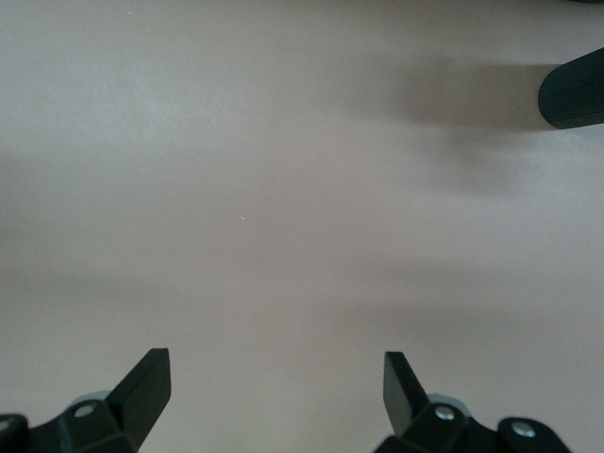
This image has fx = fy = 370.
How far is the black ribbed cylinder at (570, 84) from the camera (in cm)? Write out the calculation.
Real span ≈ 8.7 cm
Endpoints: (570, 61), (570, 127)
Span in pixels = 127 − 61 = 66 px
Distance from the camera = focal length × real span / span in pixels = 370 × 8.7 / 66 = 48.8 cm
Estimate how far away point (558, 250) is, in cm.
57.8
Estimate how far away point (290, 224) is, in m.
0.57
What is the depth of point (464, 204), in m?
0.56
